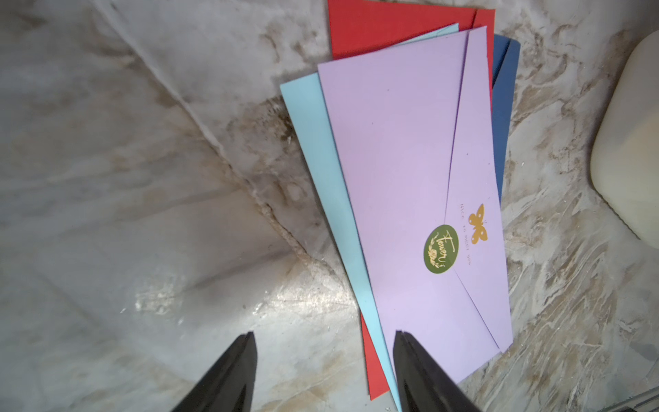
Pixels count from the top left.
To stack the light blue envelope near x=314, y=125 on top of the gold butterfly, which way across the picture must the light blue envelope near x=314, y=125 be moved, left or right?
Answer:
right
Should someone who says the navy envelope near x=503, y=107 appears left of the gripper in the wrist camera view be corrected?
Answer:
yes
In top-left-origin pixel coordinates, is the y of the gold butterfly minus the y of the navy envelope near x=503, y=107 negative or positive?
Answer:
positive
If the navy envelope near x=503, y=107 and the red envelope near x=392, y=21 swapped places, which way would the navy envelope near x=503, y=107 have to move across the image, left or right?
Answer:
left
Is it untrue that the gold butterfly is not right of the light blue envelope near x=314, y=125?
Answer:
yes
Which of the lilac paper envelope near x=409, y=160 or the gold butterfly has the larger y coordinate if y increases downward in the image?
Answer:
the gold butterfly
